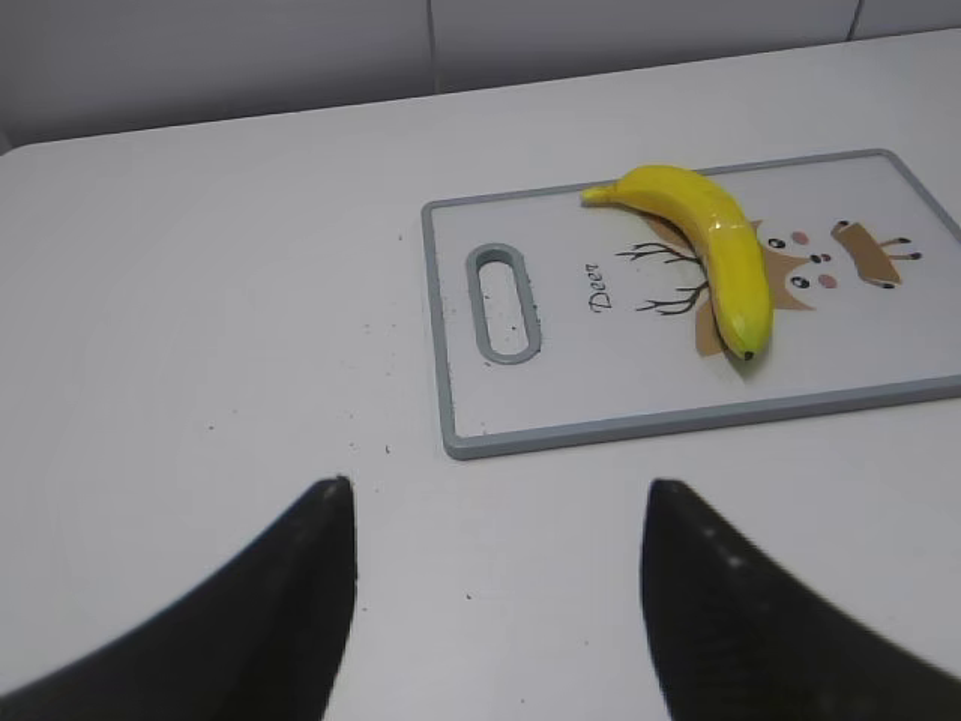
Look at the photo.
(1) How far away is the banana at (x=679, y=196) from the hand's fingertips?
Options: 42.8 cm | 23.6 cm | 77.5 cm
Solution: 42.8 cm
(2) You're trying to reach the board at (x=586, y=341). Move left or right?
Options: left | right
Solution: right
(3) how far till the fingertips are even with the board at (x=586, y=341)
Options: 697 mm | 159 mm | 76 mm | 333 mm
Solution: 333 mm
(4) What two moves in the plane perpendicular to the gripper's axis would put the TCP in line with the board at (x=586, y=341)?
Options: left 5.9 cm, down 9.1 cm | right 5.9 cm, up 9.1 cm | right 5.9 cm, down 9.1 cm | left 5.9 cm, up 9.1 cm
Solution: right 5.9 cm, down 9.1 cm
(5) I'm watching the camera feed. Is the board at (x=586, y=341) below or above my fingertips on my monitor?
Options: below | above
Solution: above
